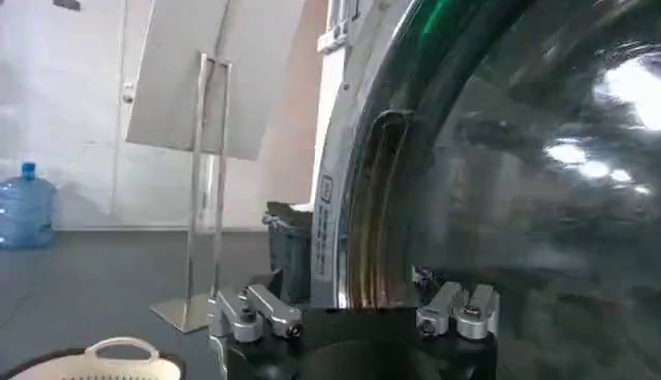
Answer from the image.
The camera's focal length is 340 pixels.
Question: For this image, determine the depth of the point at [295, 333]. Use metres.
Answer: 0.147 metres

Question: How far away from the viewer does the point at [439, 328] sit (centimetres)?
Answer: 14.7 centimetres

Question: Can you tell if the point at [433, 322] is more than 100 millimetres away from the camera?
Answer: Yes

